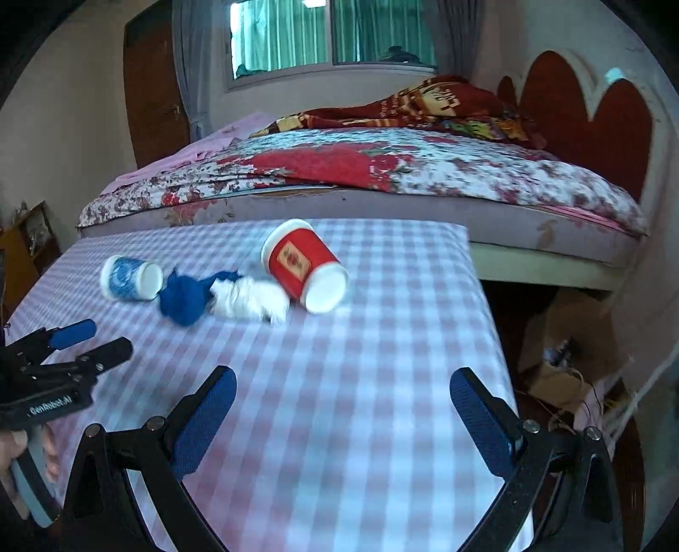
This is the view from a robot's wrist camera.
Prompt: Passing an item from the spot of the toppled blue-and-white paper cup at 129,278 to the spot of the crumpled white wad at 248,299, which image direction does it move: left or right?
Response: Right.

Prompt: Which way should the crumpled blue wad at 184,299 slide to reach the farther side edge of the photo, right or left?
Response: Right.

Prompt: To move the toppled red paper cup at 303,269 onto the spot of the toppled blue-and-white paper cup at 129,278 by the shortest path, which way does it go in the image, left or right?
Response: Left.

